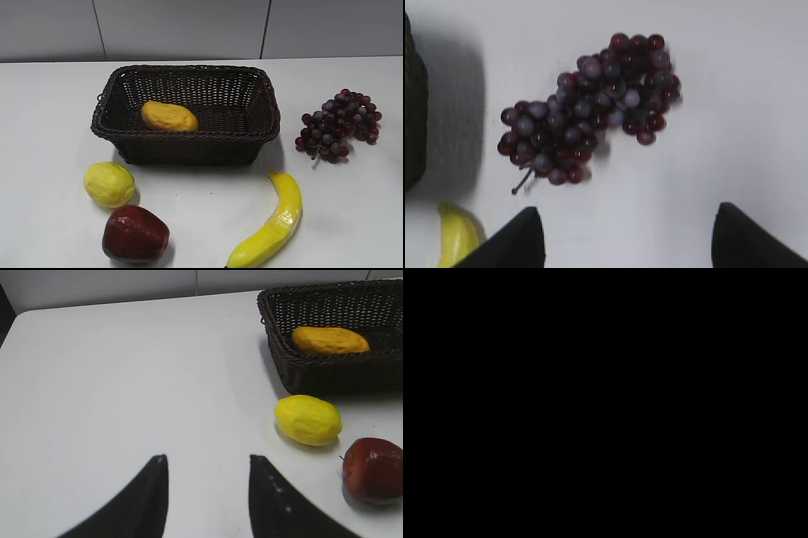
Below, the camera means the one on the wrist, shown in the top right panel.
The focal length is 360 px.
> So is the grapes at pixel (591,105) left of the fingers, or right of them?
left
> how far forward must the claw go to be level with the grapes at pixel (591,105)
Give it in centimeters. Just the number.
19.1
